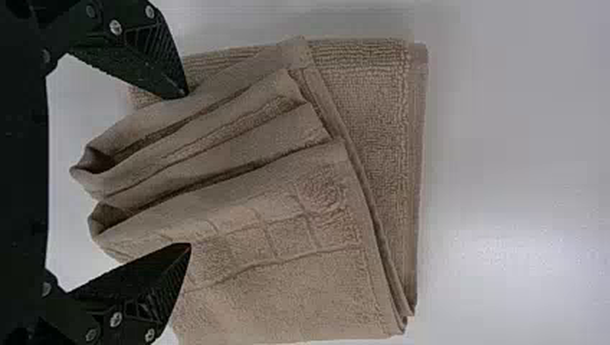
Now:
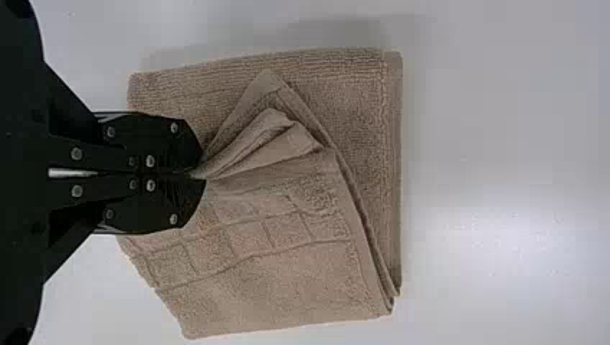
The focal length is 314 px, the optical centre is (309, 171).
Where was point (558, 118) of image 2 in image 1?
out of view
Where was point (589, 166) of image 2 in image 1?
out of view
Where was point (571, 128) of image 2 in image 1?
out of view
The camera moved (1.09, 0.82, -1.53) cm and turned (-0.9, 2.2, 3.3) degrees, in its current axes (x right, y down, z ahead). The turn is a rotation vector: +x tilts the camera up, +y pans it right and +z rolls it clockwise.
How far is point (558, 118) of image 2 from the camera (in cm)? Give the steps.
Match in image 1: out of view, so can't triangulate
Depth ~ 20.5 cm
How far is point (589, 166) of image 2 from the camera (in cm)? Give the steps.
Match in image 1: out of view, so can't triangulate
Depth ~ 21.9 cm
